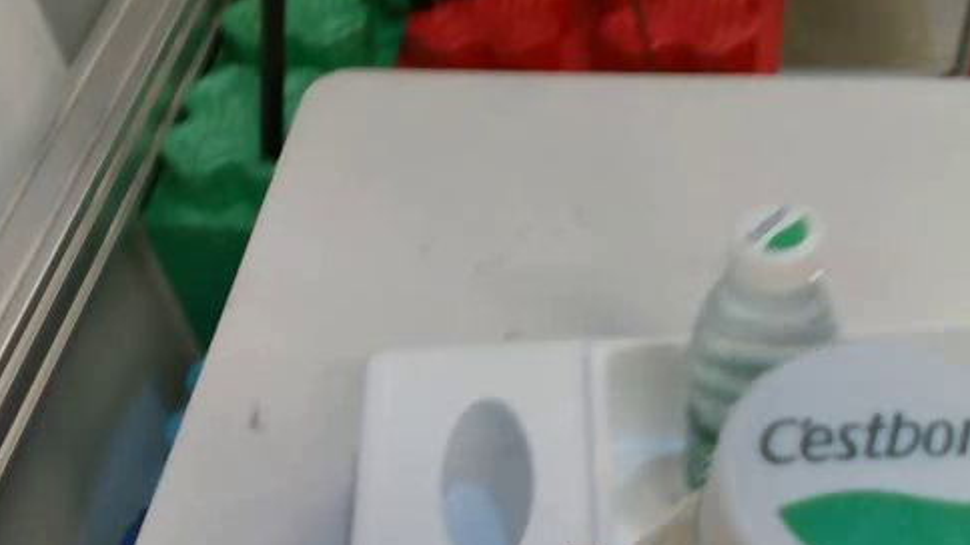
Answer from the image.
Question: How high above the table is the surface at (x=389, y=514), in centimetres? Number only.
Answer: 7.5

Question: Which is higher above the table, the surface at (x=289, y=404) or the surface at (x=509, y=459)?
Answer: surface at (x=509, y=459)

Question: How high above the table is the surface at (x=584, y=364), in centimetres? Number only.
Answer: 8.0

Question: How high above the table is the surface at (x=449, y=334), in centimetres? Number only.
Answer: 0.0

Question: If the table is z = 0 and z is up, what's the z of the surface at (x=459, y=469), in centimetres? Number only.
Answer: 5.0

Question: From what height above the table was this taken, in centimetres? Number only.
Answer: 50.0

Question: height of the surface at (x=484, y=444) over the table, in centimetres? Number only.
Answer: 5.3

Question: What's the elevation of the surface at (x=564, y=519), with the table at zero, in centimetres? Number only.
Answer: 7.8

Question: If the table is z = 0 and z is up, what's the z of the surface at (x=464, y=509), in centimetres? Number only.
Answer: 2.6

